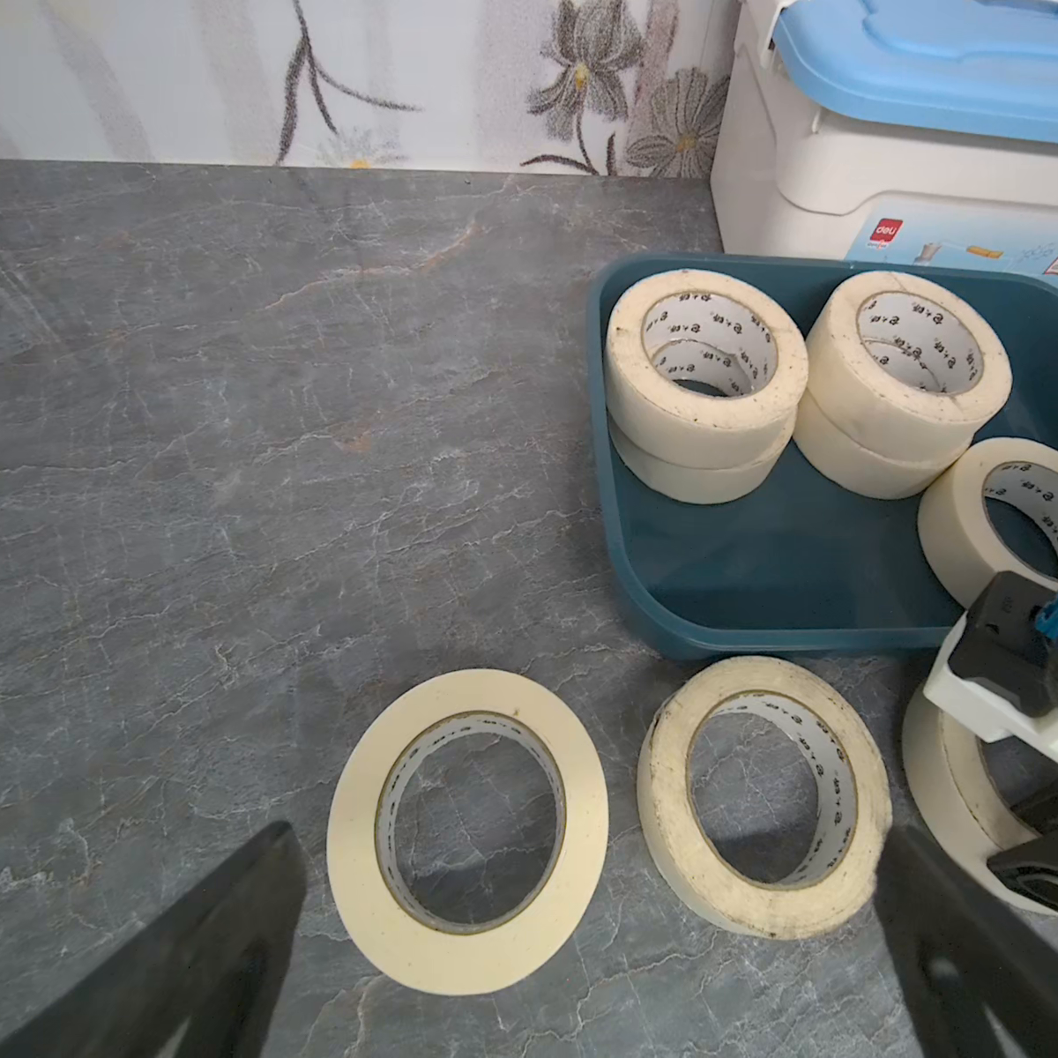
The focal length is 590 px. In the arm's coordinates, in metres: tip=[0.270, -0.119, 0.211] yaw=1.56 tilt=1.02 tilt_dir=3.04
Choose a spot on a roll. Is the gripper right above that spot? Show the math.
Roll: pixel (442, 957)
Where the gripper would land: (521, 888)
Error right in the picture ≈ -0.031 m
Error up in the picture ≈ -0.022 m
Picture right, in the arm's axes = (cos(yaw), sin(yaw)) = (cos(1.56), sin(1.56)) = (0.011, 1.000)
Picture up, in the arm's axes = (-sin(yaw), cos(yaw)) = (-1.000, 0.011)
Move = error right · picture right + error up · picture up = -0.031 · (0.011, 1.000) + (-0.022) · (-1.000, 0.011) = (0.022, -0.031) m
Goal = tip + move = (0.270, -0.119) + (0.022, -0.031) = (0.292, -0.150) m
Distance to move = √(0.022² + (-0.031)²) = 0.038 m
Lined up (within 0.02 m)? 0.038 ≥ 0.02, so no
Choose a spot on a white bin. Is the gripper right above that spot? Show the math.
White bin: pixel (1030, 137)
Where the gripper would land: (521, 888)
Error right in the picture ≈ 0.251 m
Error up in the picture ≈ 0.329 m
Picture right, in the arm's axes = (cos(yaw), sin(yaw)) = (cos(1.56), sin(1.56)) = (0.011, 1.000)
Picture up, in the arm's axes = (-sin(yaw), cos(yaw)) = (-1.000, 0.011)
Move = error right · picture right + error up · picture up = 0.251 · (0.011, 1.000) + 0.329 · (-1.000, 0.011) = (-0.326, 0.255) m
Goal = tip + move = (0.270, -0.119) + (-0.326, 0.255) = (-0.056, 0.136) m
Distance to move = √((-0.326)² + 0.255²) = 0.414 m
Lined up (within 0.02 m)? 0.414 ≥ 0.02, so no
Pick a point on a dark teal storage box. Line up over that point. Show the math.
Dark teal storage box: pixel (789, 570)
Where the gripper would land: (521, 888)
Error right in the picture ≈ 0.154 m
Error up in the picture ≈ 0.157 m
Picture right, in the arm's axes = (cos(yaw), sin(yaw)) = (cos(1.56), sin(1.56)) = (0.011, 1.000)
Picture up, in the arm's axes = (-sin(yaw), cos(yaw)) = (-1.000, 0.011)
Move = error right · picture right + error up · picture up = 0.154 · (0.011, 1.000) + 0.157 · (-1.000, 0.011) = (-0.155, 0.156) m
Goal = tip + move = (0.270, -0.119) + (-0.155, 0.156) = (0.115, 0.037) m
Distance to move = √((-0.155)² + 0.156²) = 0.220 m
Lined up before moving (within 0.02 m)? 0.220 ≥ 0.02, so no
